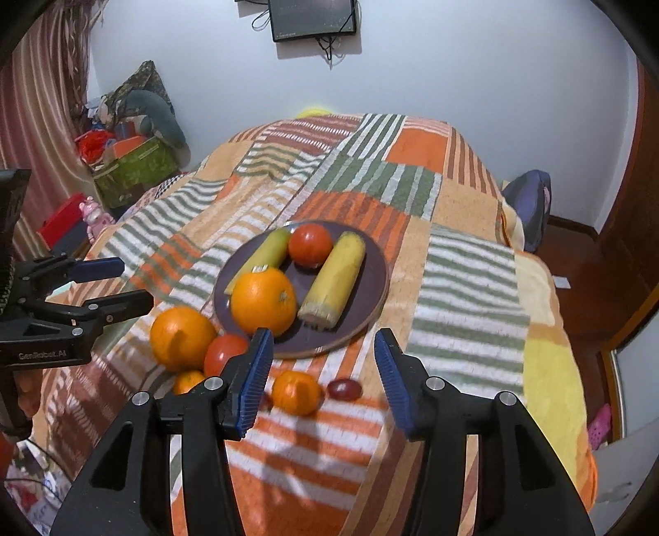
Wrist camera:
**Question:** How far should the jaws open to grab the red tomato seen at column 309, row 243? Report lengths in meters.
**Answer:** Approximately 0.047 m.

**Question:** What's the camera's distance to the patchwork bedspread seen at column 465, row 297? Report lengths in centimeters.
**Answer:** Approximately 23.5 cm.

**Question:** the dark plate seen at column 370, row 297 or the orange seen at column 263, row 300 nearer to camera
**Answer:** The orange.

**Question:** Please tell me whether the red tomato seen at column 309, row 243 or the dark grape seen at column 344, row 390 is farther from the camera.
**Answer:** The red tomato.

